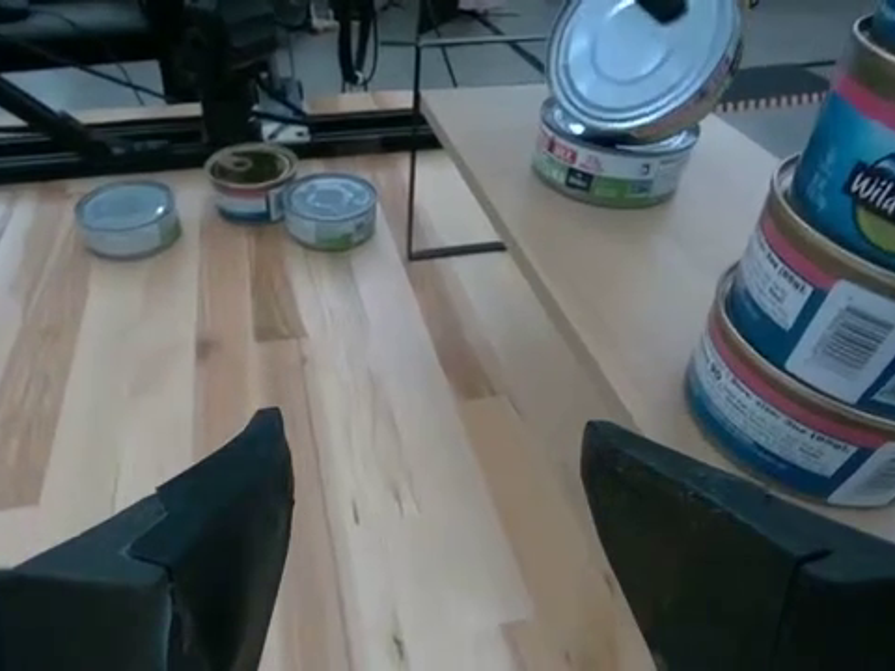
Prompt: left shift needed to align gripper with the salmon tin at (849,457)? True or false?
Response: False

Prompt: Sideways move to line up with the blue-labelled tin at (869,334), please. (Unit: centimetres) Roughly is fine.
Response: For the blue-labelled tin at (869,334): 11 centimetres right.

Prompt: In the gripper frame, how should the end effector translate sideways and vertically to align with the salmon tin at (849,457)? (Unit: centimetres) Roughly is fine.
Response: Move the gripper 12 centimetres right and 4 centimetres down.

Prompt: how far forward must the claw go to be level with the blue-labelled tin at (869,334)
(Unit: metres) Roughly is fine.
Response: 0.05 metres.

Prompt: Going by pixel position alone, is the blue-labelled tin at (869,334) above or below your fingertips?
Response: The blue-labelled tin at (869,334) appears above the fingertips in the image.

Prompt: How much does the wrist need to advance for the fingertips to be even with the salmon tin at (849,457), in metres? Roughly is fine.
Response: Around 0.06 metres forward.

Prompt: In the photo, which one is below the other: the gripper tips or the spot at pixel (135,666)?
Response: In the photo, the spot at pixel (135,666) is below the gripper tips.

